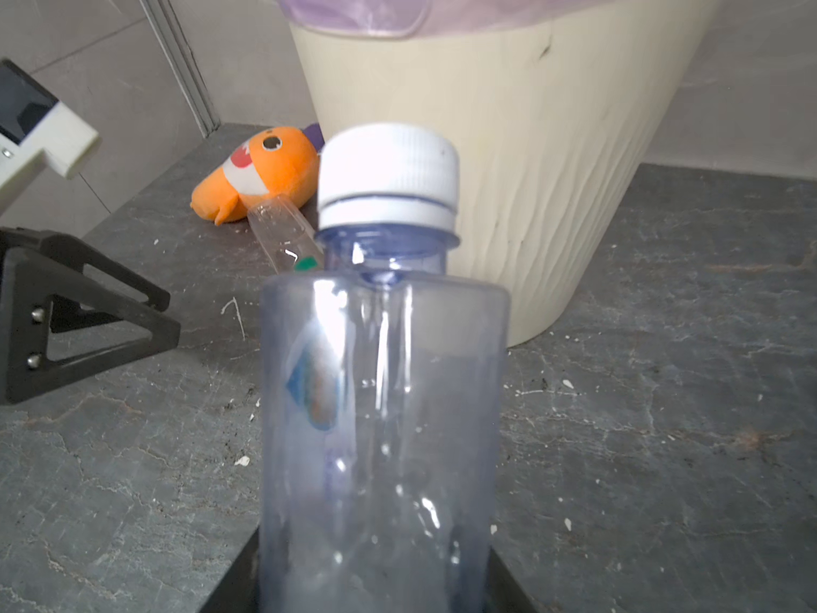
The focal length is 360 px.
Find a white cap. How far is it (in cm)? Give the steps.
Position in the image: (383, 162)
Edges: (319, 175), (458, 178)
Size in the image = √((458 − 319)² + (178 − 175)²) = 139 px
Actual size ≈ 2.8 cm
Depth = focal length × actual size ÷ size in the image = 360 × 2.8 ÷ 139 = 7.3 cm
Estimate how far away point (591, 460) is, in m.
0.270
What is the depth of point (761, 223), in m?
0.374
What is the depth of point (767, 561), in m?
0.222
